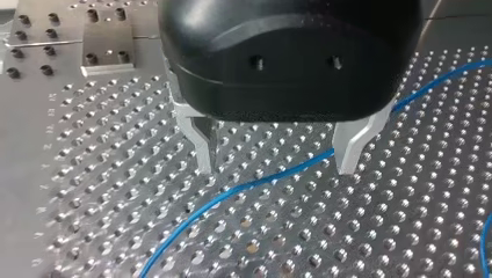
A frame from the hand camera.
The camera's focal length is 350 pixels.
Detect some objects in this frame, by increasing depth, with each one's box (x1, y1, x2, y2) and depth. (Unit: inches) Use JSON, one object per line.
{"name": "metal block", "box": [81, 8, 135, 76], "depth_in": 14.6}
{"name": "metal block", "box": [8, 0, 159, 46], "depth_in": 15.3}

